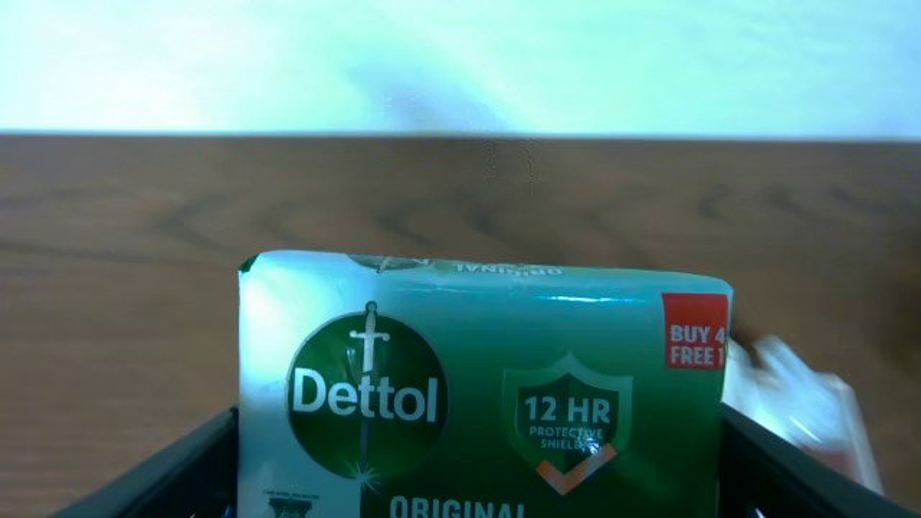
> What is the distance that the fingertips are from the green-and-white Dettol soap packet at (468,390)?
0.9 in
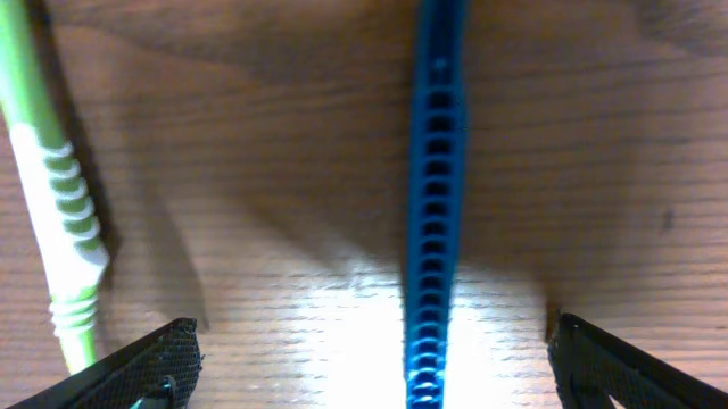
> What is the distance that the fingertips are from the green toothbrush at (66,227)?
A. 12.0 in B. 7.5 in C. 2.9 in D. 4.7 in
C. 2.9 in
